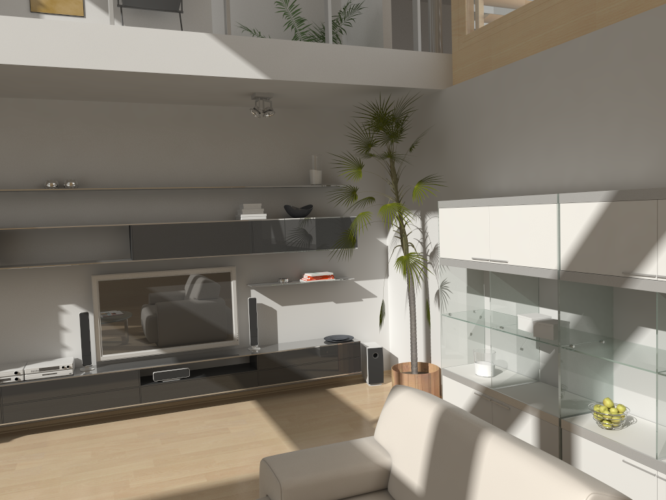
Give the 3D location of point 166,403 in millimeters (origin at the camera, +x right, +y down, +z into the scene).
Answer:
(-1499, 1376, 5181)

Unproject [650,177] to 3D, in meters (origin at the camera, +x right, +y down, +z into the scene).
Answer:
(1.69, -0.39, 3.08)

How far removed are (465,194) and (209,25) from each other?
2.74 meters

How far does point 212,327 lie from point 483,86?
308cm

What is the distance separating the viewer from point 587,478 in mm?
1835

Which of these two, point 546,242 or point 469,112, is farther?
point 469,112

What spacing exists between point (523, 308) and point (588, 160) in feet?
3.44

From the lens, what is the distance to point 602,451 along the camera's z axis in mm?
2972

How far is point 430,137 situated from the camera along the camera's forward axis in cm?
507

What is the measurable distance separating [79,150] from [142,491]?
2800 millimetres

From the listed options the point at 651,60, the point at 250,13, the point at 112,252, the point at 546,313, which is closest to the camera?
the point at 651,60

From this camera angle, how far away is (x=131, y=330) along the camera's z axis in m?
4.96

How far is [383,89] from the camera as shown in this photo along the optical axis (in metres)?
4.77

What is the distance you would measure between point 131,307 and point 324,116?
99.9 inches

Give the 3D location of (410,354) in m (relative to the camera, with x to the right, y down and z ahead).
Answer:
(0.76, 1.02, 5.61)

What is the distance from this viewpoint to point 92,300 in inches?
194

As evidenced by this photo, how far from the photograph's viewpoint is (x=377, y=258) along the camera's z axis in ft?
19.4

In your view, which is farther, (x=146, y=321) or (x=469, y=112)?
(x=146, y=321)

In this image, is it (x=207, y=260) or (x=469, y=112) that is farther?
(x=207, y=260)

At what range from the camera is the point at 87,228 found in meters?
4.88

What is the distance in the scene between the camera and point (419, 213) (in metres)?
5.32

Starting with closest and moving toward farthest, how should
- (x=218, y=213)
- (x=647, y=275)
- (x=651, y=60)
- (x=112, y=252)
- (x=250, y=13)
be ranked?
(x=647, y=275) < (x=651, y=60) < (x=112, y=252) < (x=218, y=213) < (x=250, y=13)

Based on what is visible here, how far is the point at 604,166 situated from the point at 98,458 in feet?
12.8
